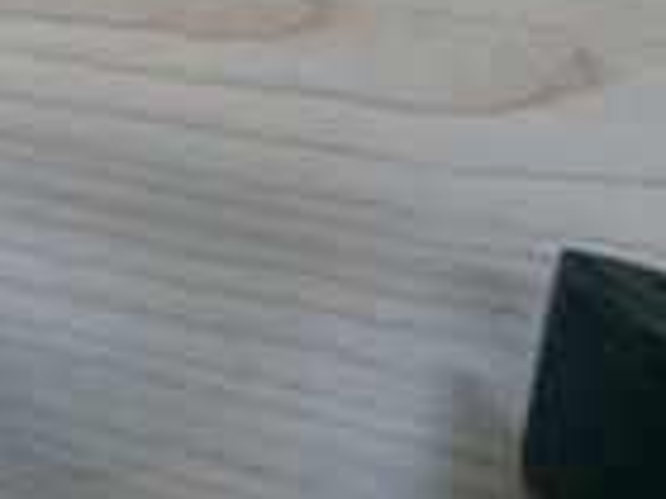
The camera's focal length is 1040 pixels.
Question: Taking depth into account, what's the distance between the spot at pixel column 30, row 220 and the spot at pixel column 473, row 7?
a: 115 mm b: 64 mm
Answer: b

Question: The spot at pixel column 654, row 216 is how far from the spot at pixel column 435, row 78?
a: 30 mm b: 45 mm
Answer: a

Question: Say the depth of the spot at pixel column 435, row 78.
a: 134 mm b: 292 mm
Answer: a

Question: What's the depth of the spot at pixel column 501, row 49 in this frame?
a: 60 mm b: 138 mm c: 91 mm d: 208 mm
Answer: b

